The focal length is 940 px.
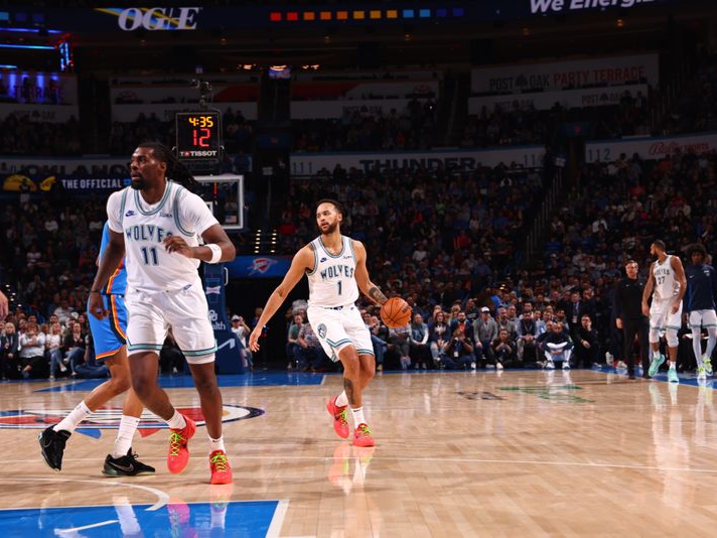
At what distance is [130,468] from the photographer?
6.24m

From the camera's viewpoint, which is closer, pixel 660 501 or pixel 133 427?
pixel 660 501

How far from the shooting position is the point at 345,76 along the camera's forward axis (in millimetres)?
33185

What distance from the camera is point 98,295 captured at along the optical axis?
19.7 feet

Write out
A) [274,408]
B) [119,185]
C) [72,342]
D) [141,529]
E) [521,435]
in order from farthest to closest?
1. [119,185]
2. [72,342]
3. [274,408]
4. [521,435]
5. [141,529]

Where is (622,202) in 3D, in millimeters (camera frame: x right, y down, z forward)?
(7273, -1843, 25927)

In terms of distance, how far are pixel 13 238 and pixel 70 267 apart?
2146 mm

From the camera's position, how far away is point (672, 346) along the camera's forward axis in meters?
14.4

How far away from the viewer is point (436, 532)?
447cm

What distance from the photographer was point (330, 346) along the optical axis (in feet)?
26.6

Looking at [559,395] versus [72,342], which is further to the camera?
[72,342]

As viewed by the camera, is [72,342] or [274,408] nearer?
[274,408]

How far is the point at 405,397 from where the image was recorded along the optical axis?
12.4m

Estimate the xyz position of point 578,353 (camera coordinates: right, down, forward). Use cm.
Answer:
(455, 174, 1947)

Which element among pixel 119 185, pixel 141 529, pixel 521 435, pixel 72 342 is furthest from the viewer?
pixel 119 185

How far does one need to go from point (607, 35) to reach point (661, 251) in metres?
20.2

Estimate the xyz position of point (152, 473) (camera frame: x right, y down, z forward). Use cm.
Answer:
(-140, 138, 633)

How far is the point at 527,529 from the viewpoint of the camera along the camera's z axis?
4473 mm

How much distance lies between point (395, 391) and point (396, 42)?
21.5 meters

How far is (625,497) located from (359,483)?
5.33 ft

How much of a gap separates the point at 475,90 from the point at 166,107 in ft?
35.0

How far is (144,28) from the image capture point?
2939 centimetres

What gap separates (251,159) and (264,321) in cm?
2163
